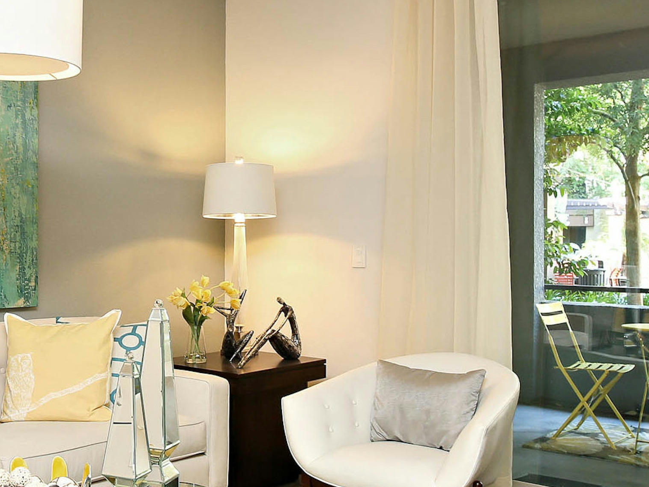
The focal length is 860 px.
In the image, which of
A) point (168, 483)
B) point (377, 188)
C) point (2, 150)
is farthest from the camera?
point (377, 188)

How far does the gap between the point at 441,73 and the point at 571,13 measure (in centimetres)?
58

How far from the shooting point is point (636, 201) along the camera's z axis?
3708 millimetres

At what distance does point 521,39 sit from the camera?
396 cm

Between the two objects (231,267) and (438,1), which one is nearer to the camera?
(438,1)

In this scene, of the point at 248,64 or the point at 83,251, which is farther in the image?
the point at 248,64

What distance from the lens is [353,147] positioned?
426 centimetres

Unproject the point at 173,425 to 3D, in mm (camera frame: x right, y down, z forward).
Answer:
(-348, 418, 1947)

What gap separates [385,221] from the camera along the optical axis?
4.04 meters

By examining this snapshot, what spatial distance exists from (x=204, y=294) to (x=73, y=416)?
89 centimetres

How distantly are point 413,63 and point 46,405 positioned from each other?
219cm

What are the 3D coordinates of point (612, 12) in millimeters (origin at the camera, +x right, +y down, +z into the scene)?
(1157, -945, 3772)

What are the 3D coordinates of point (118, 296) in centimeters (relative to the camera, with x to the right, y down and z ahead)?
(-100, 26, 406)

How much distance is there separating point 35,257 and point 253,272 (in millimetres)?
1354

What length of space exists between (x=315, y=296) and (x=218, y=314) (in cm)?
59

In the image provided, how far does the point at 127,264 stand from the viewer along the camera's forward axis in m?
4.11

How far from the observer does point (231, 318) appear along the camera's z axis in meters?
4.01

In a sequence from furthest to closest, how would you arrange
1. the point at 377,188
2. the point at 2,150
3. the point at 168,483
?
the point at 377,188 → the point at 2,150 → the point at 168,483

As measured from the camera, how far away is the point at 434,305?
3.90 meters

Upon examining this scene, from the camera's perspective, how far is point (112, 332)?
3.33 m

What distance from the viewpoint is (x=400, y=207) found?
4008 mm

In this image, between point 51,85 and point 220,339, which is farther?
point 220,339

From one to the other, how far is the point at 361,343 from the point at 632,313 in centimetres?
119
